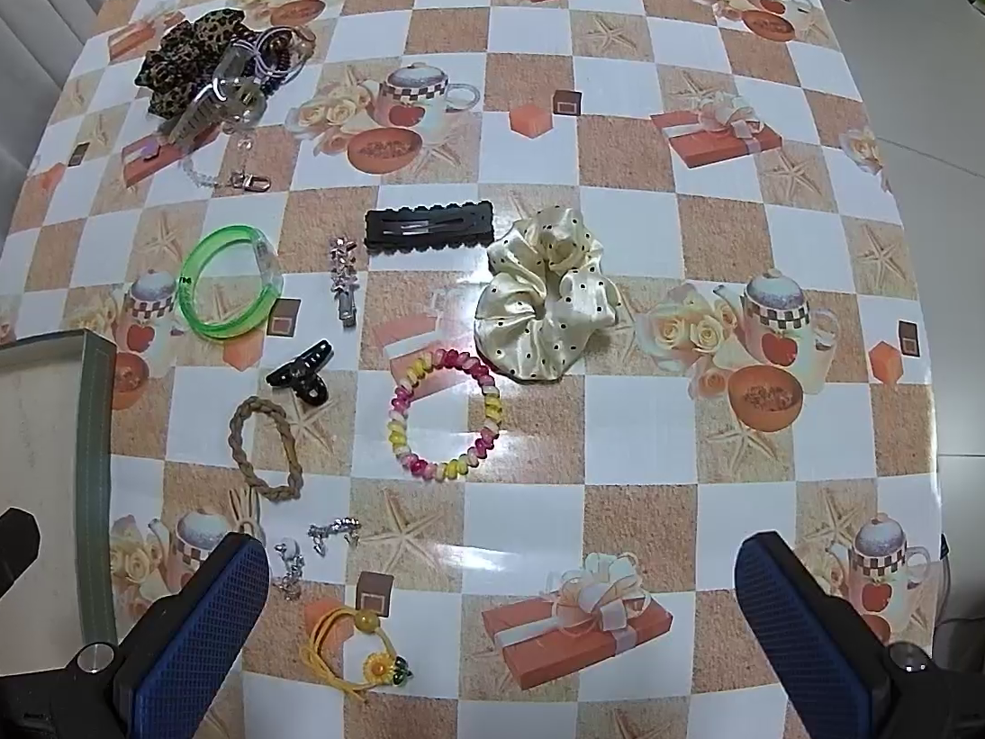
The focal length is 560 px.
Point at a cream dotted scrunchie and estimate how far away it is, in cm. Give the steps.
Pixel: (551, 297)
Opposite edges: (491, 245), (587, 342)
Apparent span = √((587 − 491)² + (342 − 245)²) = 136 px
Actual span ≈ 7.8 cm
Depth = focal length × actual span ÷ apparent span = 560 × 7.8 ÷ 136 = 32.1 cm
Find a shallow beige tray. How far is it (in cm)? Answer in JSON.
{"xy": [26, 410], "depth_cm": 31.4}
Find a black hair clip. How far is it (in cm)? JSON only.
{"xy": [301, 374], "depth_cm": 30.3}
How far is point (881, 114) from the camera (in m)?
1.04
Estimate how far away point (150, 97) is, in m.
0.35
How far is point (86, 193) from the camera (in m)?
0.36
